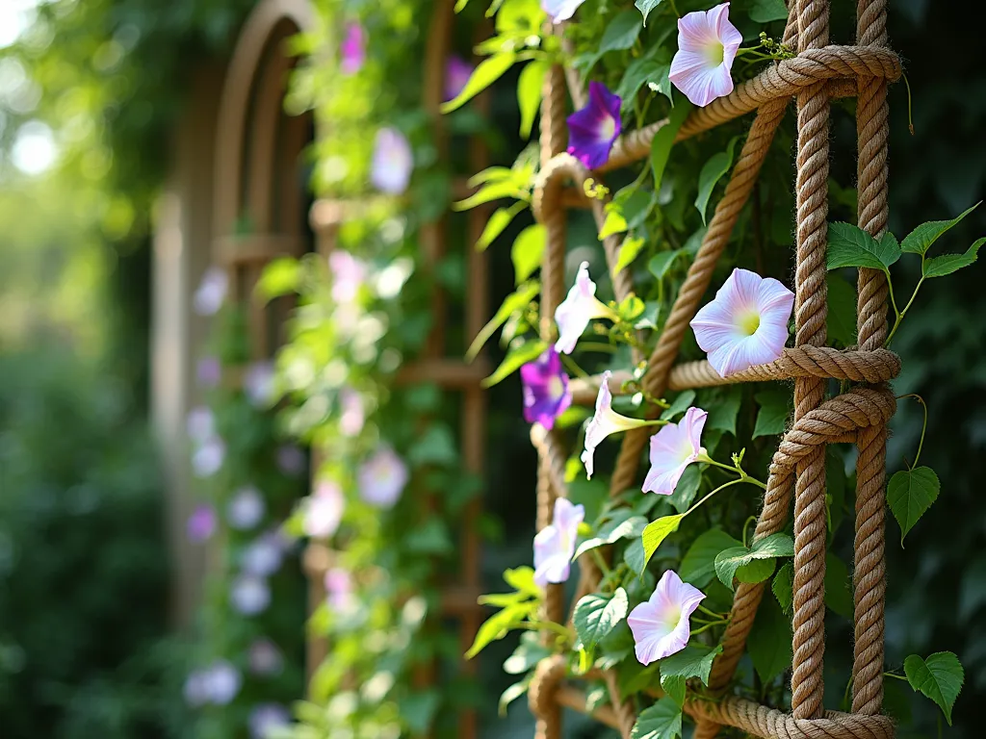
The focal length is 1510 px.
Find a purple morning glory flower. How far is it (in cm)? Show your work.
Pixel: (594, 126)
Edge pixels: (584, 165), (606, 86)
Size in pixels = sqrt((606 - 584)^2 + (165 - 86)^2) = 82 px
Real size ≈ 5.5 cm
Distance from the camera = focal length * real size / size in pixels = 1510 * 5.5 / 82 = 101.3 cm
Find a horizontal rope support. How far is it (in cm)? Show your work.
Pixel: (765, 372)
Edge pixels: (569, 384), (897, 361)
Size in pixels = sqrt((897 - 569)^2 + (384 - 361)^2) = 329 px
Real size ≈ 18.4 cm
Distance from the camera = focal length * real size / size in pixels = 1510 * 18.4 / 329 = 84.4 cm
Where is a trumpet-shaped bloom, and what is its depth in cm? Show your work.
Pixel: (605, 421)
Edge pixels: (587, 476), (611, 372)
Size in pixels = sqrt((611 - 587)^2 + (476 - 372)^2) = 107 px
Real size ≈ 6.7 cm
Distance from the camera = focal length * real size / size in pixels = 1510 * 6.7 / 107 = 94.6 cm
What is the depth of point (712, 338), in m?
0.869
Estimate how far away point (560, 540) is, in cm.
103.4
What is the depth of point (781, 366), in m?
0.852
